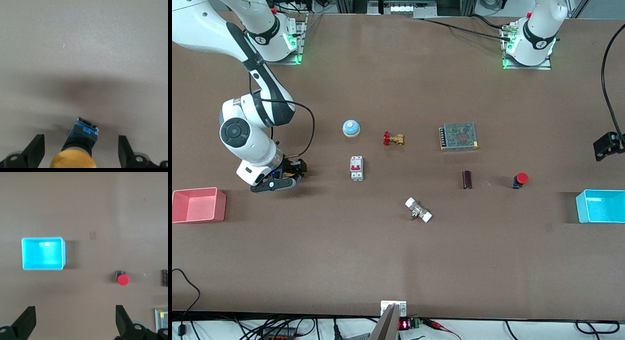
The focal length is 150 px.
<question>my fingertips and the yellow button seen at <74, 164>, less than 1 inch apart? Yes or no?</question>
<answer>No</answer>
